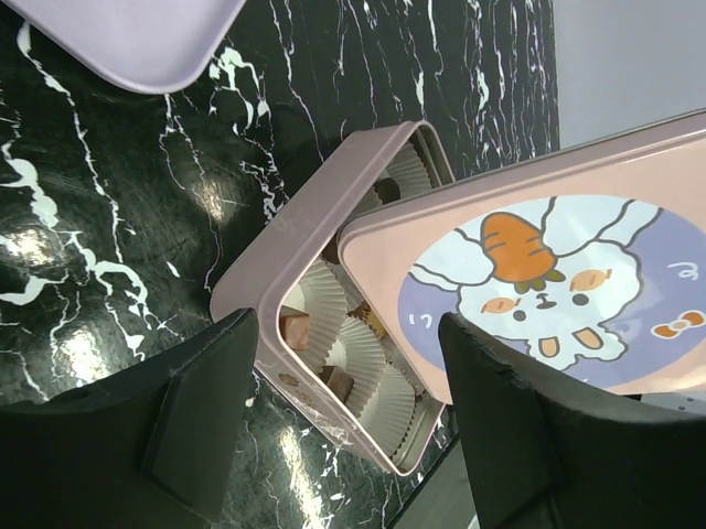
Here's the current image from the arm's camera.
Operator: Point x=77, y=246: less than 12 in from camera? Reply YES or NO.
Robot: YES
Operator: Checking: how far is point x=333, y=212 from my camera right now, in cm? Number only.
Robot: 23.7
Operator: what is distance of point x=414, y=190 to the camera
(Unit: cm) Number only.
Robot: 33.2
